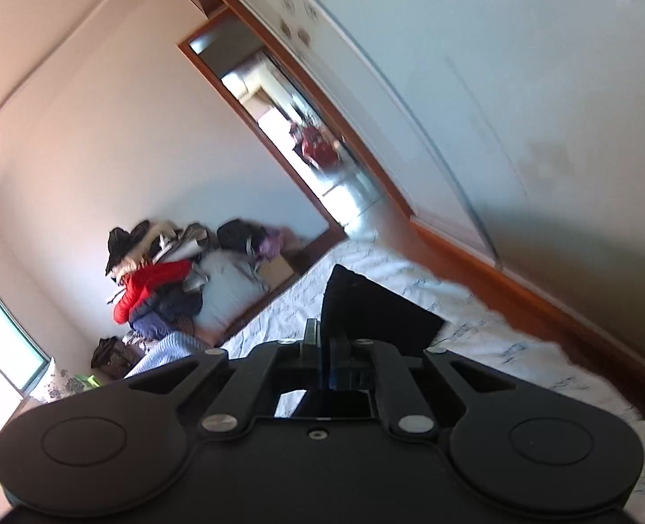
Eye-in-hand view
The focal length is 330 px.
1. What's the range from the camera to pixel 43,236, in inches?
92.2in
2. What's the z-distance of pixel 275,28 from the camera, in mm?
1159mm
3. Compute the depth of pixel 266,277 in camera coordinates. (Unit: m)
2.277m
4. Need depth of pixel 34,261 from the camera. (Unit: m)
2.399m
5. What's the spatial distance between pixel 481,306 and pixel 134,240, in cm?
242.6cm
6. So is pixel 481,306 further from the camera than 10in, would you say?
yes
